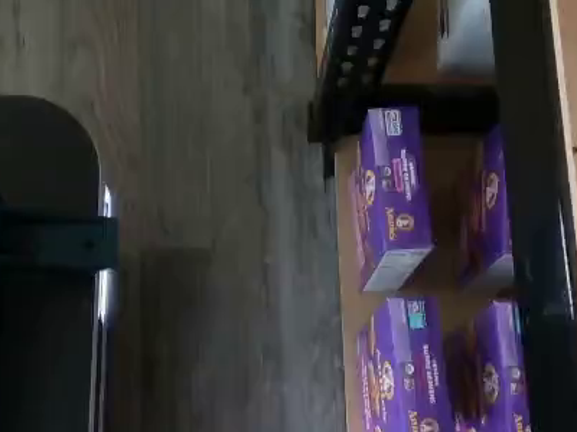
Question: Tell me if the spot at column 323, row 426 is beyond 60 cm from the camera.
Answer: yes

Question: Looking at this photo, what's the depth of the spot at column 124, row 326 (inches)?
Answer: around 40.5 in

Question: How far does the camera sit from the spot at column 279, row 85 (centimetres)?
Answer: around 114.0 cm

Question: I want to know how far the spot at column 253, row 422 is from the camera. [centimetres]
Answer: around 100.0 cm

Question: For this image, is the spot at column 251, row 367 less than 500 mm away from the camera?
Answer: no

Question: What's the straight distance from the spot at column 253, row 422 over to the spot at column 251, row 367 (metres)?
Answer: around 0.063 m

